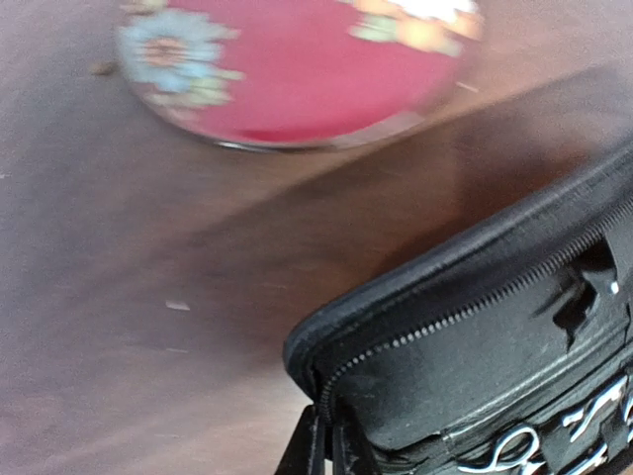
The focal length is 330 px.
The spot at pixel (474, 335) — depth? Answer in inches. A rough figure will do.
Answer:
4 inches.
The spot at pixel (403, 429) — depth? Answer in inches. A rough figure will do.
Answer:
4 inches.
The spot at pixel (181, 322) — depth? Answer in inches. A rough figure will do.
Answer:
5 inches.
